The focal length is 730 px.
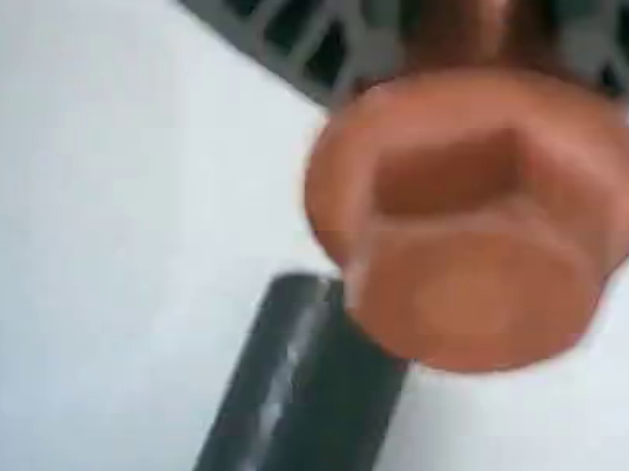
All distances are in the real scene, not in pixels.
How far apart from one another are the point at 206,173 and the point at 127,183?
0.063ft

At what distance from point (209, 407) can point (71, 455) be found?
0.04 m

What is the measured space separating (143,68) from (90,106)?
1.5 cm

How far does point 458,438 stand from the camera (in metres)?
0.20

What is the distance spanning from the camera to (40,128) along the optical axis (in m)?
0.17

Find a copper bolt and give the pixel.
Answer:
(477, 218)

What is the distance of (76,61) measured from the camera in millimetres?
163

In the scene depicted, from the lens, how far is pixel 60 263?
0.18 m

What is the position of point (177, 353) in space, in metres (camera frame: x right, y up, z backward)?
(-0.037, -0.031, -0.192)

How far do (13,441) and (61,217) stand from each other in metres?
0.07

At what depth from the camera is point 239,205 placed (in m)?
0.18

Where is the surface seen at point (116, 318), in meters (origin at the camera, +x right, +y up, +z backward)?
(-0.052, -0.022, -0.187)

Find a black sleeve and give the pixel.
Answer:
(284, 442)

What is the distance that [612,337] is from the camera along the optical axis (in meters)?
0.19

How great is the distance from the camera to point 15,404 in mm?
195

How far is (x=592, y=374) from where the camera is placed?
7.80 inches
